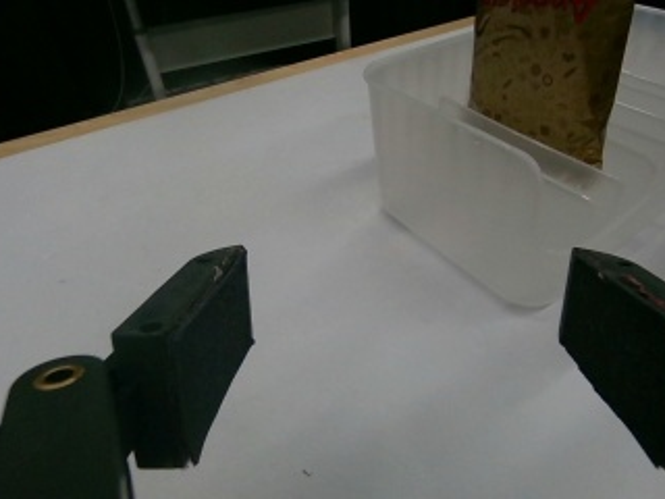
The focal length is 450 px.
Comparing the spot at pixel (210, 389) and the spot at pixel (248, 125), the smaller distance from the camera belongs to the spot at pixel (210, 389).
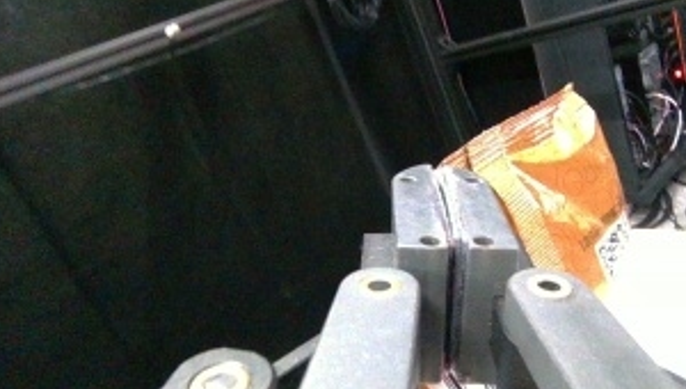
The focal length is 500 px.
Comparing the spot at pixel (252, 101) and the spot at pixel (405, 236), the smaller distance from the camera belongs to the spot at pixel (405, 236).
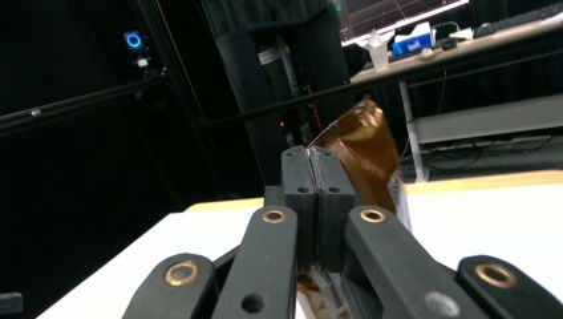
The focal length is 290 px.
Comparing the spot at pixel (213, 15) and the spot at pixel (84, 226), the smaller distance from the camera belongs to the spot at pixel (84, 226).
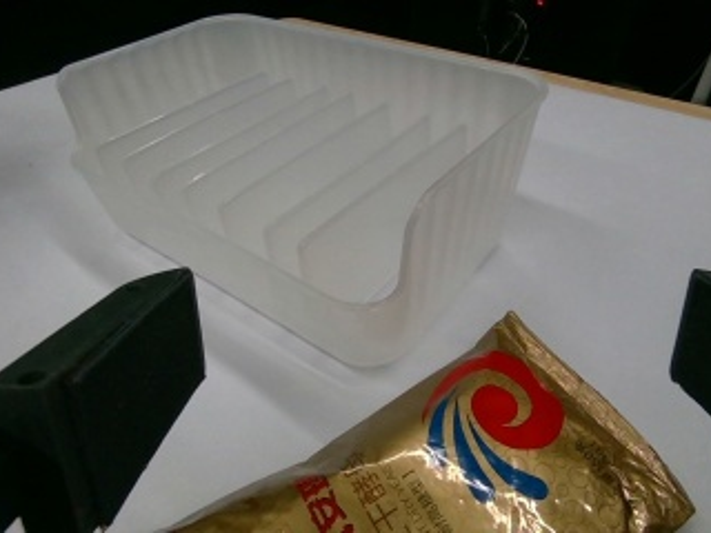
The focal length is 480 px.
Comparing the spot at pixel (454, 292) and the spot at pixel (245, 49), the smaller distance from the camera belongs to the spot at pixel (454, 292).
